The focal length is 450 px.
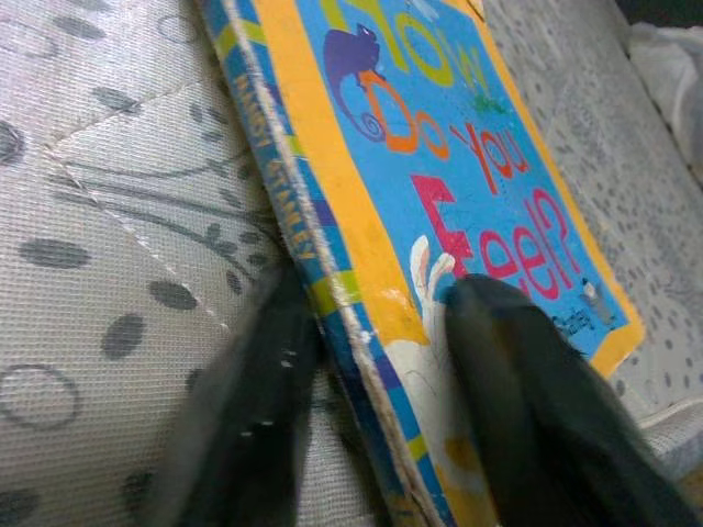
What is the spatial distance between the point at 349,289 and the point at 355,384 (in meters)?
0.018

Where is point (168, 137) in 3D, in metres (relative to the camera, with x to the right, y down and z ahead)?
(-0.038, -0.025, 0.092)

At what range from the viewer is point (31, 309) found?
0.222ft

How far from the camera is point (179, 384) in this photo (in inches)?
3.01

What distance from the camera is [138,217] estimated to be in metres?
0.083

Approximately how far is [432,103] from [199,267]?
0.098 m

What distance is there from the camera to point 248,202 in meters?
0.095

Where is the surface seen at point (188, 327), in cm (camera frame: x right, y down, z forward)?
(-3.0, 1.2, 8.1)

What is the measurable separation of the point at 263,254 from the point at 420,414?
0.148 ft

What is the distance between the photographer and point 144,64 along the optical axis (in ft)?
0.311

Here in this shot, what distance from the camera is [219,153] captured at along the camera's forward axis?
96mm

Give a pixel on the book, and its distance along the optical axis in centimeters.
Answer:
(461,164), 14.5 centimeters

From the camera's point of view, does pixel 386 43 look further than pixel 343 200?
Yes

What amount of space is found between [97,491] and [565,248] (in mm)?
163

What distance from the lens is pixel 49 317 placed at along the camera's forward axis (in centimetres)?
6.9

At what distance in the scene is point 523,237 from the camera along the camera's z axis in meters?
0.152

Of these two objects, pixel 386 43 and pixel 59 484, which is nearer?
pixel 59 484

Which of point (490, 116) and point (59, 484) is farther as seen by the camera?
point (490, 116)
